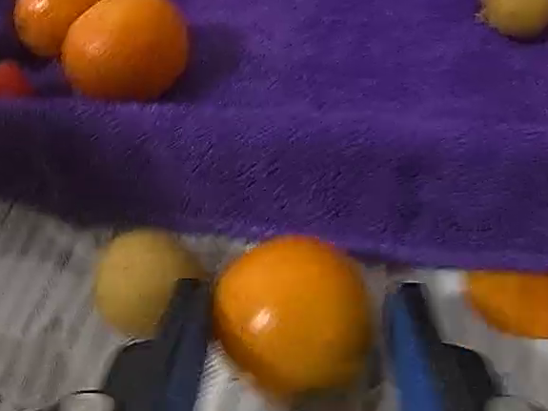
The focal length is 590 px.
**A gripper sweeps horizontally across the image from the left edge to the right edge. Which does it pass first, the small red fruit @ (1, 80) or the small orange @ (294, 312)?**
The small red fruit.

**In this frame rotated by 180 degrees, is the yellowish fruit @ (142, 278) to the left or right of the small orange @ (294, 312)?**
Right.

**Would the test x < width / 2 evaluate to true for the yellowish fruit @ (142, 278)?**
Yes.

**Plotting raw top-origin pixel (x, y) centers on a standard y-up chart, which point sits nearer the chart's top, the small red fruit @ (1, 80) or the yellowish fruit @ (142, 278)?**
The yellowish fruit.

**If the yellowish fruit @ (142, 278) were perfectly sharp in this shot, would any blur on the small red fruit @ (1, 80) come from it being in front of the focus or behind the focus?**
Behind the focus.

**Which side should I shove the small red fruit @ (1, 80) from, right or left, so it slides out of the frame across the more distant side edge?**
Left.

